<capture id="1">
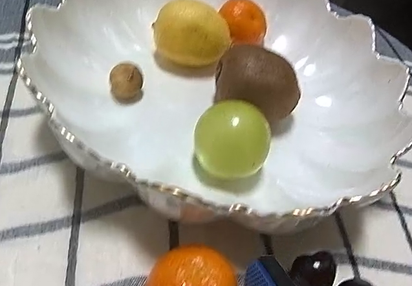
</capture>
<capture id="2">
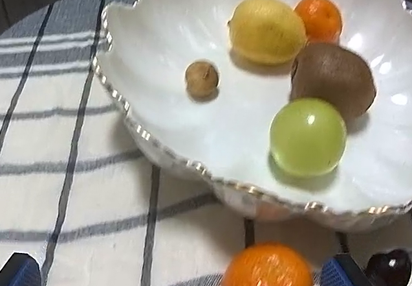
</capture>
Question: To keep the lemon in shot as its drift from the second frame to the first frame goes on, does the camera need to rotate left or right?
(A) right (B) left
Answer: B

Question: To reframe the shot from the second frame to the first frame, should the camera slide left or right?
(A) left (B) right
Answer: B

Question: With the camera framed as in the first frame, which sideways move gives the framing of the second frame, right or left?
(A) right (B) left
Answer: B

